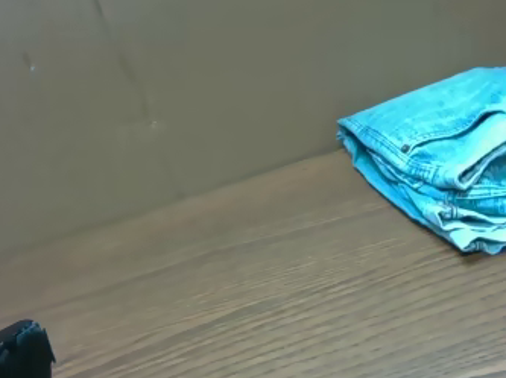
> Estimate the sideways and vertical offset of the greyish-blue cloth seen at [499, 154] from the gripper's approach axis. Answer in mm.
Right 178 mm, down 86 mm
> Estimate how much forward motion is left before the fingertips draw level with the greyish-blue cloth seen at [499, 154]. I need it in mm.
Approx. 302 mm
